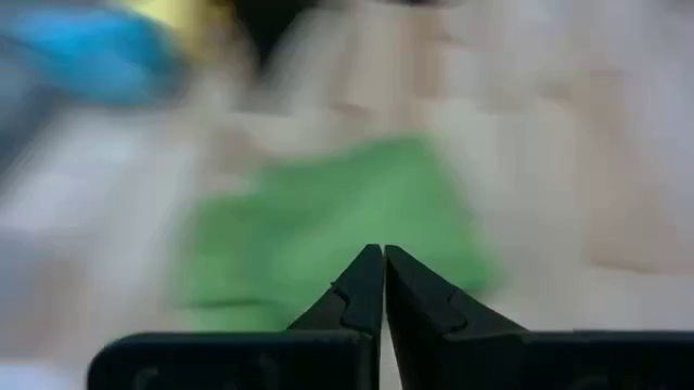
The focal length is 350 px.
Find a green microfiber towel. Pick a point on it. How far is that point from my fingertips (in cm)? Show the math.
Where the fingertips would meet: pixel (382, 259), depth ~ 11.0 cm
Green microfiber towel: pixel (278, 237), depth ~ 23.1 cm
Forward = object depth - fingertip depth = 23.1 - 11.0 = 12.1 cm
Right of the fingertips ~ -5.7 cm
Down from the fingertips ~ 0.7 cm
Straight-line distance = sqrt(forward**2 + right**2 + down**2) = sqrt(12.1**2 + (-5.7)**2 + 0.7**2) = 13.4 cm
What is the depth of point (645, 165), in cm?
21.1
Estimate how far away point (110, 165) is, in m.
0.305
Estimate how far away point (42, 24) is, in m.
0.311
